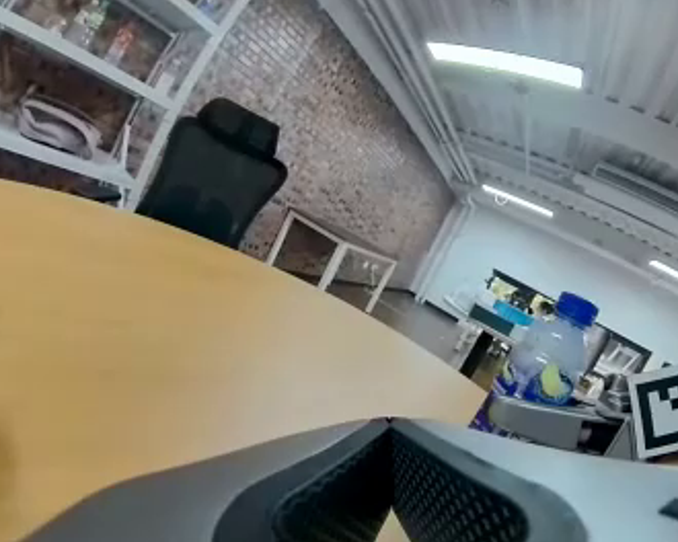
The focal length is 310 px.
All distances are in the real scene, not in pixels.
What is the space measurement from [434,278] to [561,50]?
3919mm

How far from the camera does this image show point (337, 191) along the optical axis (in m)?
3.368

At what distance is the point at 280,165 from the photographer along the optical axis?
49.80 inches

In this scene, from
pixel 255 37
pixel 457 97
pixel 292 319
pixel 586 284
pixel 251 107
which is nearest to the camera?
pixel 292 319

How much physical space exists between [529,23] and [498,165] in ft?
8.103

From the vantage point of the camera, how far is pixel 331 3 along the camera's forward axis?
2.066 m

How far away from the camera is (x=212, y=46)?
125.8 centimetres

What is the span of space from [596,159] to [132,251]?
4176mm

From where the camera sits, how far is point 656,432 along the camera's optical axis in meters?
0.146

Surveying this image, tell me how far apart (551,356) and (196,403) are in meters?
0.320

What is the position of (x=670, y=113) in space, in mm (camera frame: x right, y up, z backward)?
(2568, 1261, -1445)

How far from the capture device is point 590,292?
12.305 ft

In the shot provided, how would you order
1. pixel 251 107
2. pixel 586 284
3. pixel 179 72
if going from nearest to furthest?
pixel 179 72, pixel 251 107, pixel 586 284

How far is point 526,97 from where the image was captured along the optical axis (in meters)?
2.287

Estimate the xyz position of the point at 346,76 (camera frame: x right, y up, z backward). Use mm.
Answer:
(18, 1820, -2638)

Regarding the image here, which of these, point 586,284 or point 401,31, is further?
point 586,284

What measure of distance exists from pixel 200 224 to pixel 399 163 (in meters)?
3.308

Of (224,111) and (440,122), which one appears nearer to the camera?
(224,111)

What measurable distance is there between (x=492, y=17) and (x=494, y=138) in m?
2.219

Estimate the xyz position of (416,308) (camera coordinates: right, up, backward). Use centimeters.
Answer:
(118.3, -60.1, -470.6)

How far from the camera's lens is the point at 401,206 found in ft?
14.749

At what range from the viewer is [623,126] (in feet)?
5.881

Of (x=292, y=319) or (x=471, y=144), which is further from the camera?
(x=471, y=144)
